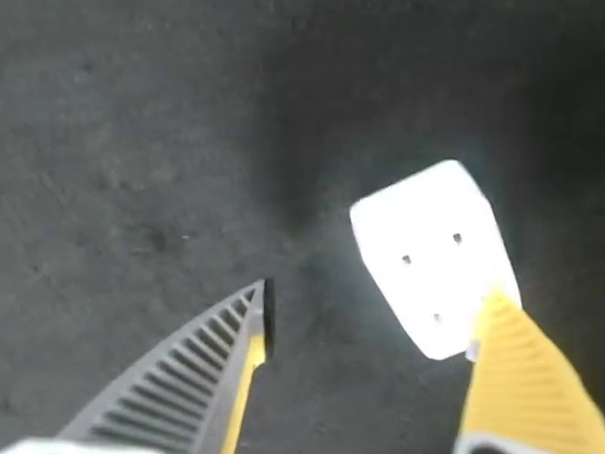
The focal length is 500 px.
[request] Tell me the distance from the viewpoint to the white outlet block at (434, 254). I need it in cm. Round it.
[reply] 12 cm
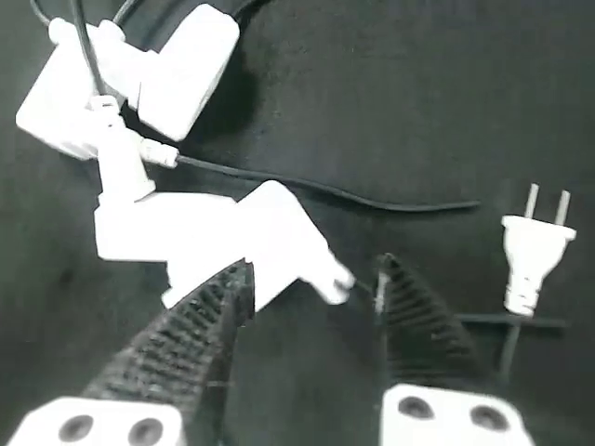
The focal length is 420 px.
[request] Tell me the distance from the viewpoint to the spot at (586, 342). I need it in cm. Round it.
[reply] 17 cm
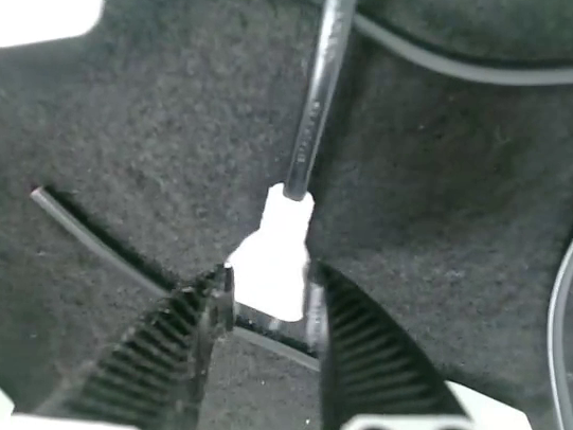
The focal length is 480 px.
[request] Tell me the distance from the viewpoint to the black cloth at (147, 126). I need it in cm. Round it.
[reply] 11 cm
